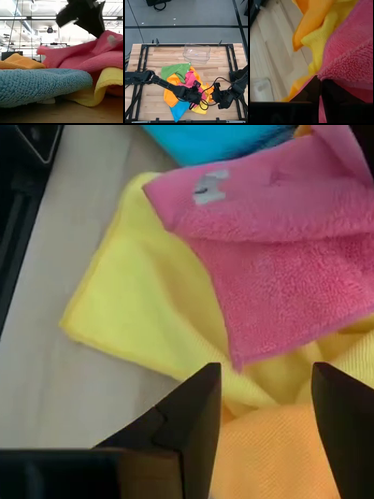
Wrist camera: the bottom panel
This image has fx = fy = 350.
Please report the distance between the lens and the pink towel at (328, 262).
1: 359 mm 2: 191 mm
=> 2
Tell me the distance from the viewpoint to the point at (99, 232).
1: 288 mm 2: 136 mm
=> 1
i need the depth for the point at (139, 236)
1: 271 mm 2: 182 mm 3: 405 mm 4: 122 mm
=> 1
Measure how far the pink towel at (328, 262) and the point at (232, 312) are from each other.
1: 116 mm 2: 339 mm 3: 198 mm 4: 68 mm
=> 4
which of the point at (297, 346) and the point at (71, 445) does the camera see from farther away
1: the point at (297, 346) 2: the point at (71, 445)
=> 2
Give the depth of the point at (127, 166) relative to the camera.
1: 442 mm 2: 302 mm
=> 2
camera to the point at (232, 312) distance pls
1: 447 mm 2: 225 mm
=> 2
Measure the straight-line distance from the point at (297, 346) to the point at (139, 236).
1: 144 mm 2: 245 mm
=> 1
